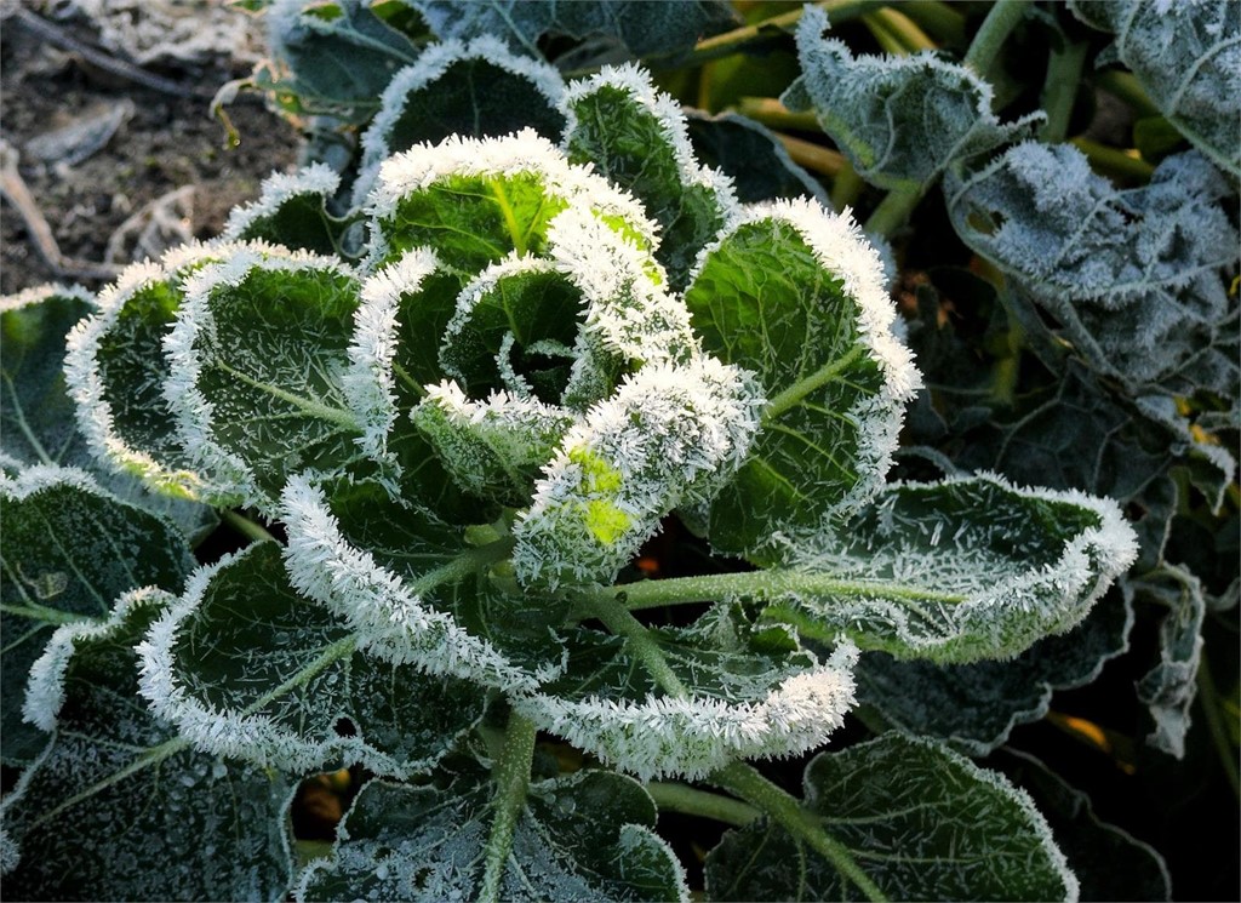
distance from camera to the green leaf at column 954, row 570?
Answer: The camera is 63 cm from the green leaf at column 954, row 570.
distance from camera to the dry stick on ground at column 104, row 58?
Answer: The camera is 95 cm from the dry stick on ground at column 104, row 58.
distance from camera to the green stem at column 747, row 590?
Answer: The camera is 62 cm from the green stem at column 747, row 590.
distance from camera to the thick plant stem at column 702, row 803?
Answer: The camera is 73 cm from the thick plant stem at column 702, row 803.
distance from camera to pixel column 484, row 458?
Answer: The camera is 55 cm from pixel column 484, row 458.
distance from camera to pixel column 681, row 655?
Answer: The camera is 59 cm from pixel column 681, row 655.
